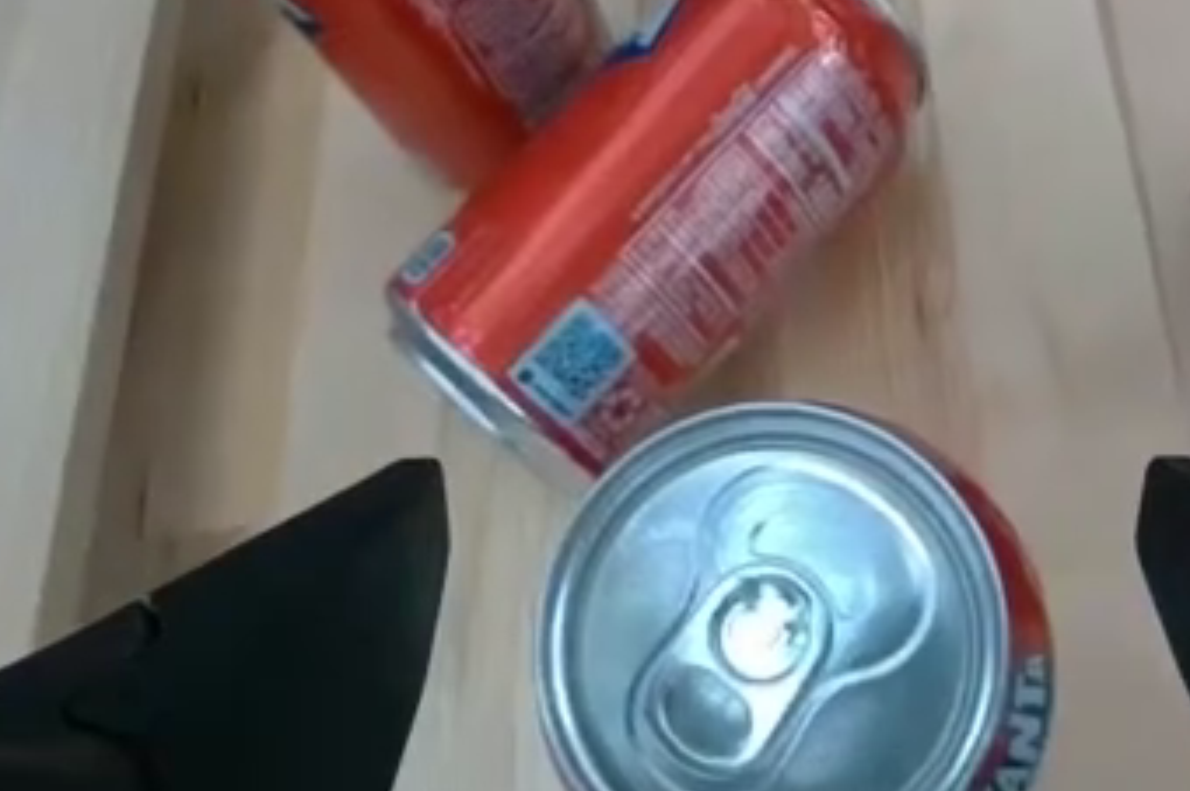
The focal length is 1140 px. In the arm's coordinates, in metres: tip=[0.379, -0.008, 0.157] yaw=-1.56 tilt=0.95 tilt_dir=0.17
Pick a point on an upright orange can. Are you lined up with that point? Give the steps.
Upright orange can: at (782, 670)
Spot straight below the gripper: (832, 606)
Offset right in the image: about -0.007 m
Offset up in the image: about -0.007 m
Image right, in the arm's axes = (cos(yaw), sin(yaw)) = (cos(-1.56), sin(-1.56)) = (0.011, -1.000)
Image up, in the arm's axes = (-sin(yaw), cos(yaw)) = (1.000, 0.011)
Move = offset right * image right + offset up * image up = -0.007 * (0.011, -1.000) + (-0.007) * (1.000, 0.011) = (-0.007, 0.007) m
Goal = tip + move = (0.379, -0.008) + (-0.007, 0.007) = (0.372, -0.001) m
Length of the move = sqrt((-0.007)^2 + 0.007^2) = 0.010 m
Lined up (within 0.02 m)? 0.010 < 0.02, so yes
